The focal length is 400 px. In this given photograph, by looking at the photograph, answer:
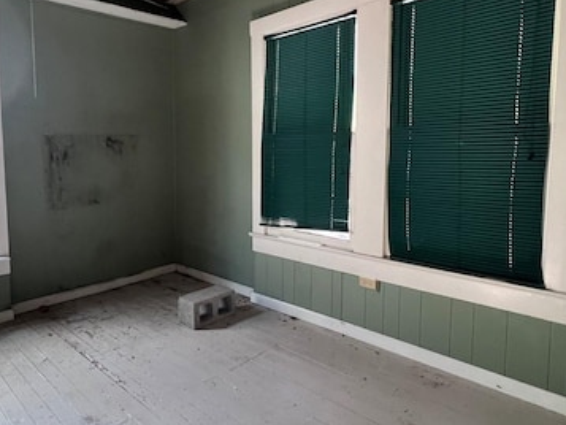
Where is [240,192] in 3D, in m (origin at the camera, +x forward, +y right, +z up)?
(3.76, -0.43, 0.20)

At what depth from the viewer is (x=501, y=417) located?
2.27 metres

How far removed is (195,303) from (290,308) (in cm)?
81

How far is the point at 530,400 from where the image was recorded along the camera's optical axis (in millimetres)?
2405

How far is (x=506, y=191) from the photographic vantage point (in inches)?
93.2

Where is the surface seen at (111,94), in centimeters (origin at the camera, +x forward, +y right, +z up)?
(369, -169, 117)

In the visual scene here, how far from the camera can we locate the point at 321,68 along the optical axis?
9.83ft

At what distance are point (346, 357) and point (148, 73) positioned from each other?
3.23 metres

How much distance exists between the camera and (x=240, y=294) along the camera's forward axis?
3.84 m

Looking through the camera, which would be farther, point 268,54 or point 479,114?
point 268,54

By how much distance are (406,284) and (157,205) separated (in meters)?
2.69

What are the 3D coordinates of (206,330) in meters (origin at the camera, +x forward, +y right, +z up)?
(3.09, -0.60, -0.89)

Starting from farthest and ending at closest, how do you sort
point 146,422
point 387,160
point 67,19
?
1. point 67,19
2. point 387,160
3. point 146,422

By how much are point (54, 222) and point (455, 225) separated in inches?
126

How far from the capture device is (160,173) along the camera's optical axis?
4.23m

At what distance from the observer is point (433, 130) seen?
2.56 metres

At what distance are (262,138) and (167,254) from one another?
1.87m

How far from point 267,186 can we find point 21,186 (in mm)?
2093

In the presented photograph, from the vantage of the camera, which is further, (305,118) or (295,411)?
(305,118)

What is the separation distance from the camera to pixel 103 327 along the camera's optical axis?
3065mm

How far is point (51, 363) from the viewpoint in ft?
8.26

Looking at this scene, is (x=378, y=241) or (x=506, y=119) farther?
(x=378, y=241)

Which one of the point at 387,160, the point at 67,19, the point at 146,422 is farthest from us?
the point at 67,19
